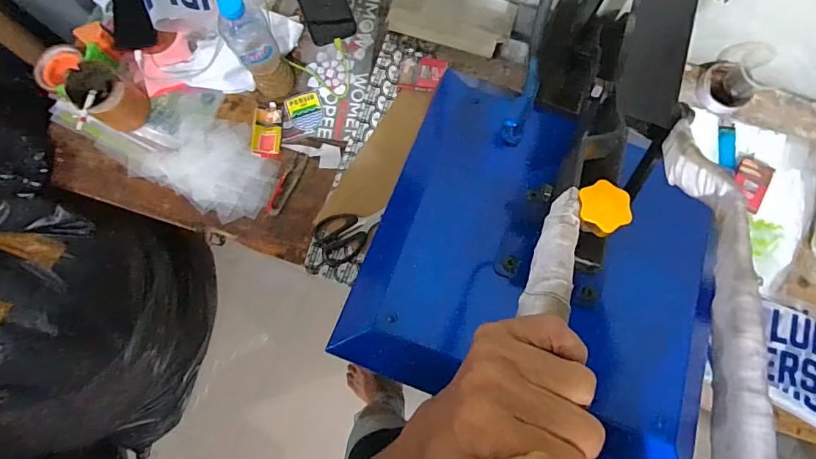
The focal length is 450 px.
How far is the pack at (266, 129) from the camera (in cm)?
76.1
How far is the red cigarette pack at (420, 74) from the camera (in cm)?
73.5
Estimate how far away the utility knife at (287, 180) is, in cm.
75.7
